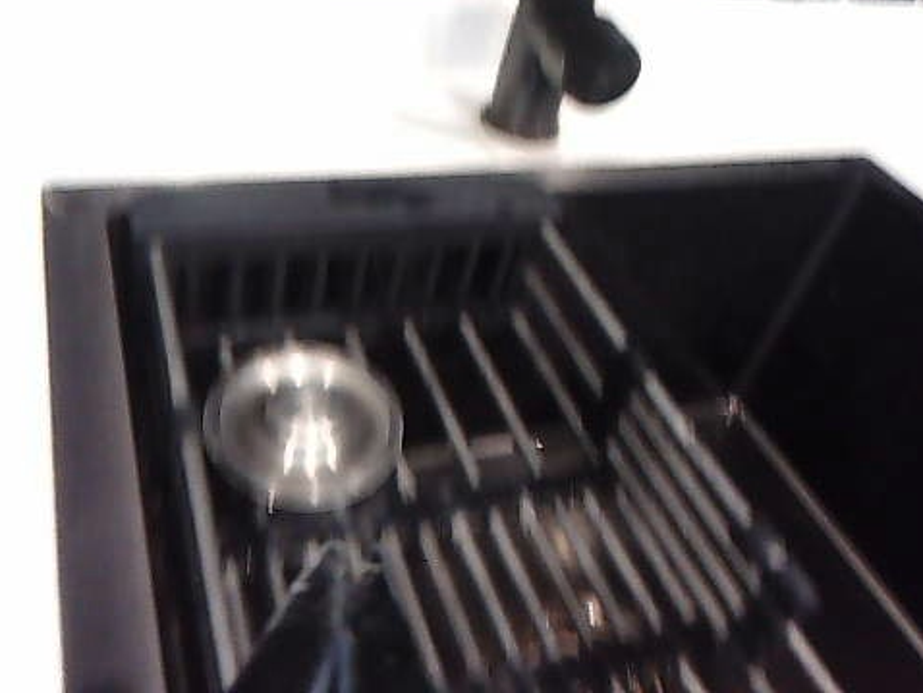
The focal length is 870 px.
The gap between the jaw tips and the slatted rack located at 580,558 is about 30.1 cm.
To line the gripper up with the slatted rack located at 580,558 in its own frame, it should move 6.7 cm to the right and 22.1 cm down.
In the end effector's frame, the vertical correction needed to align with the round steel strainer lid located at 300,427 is 17.5 cm down.
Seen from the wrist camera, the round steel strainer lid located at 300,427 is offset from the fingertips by 5.2 cm to the left.
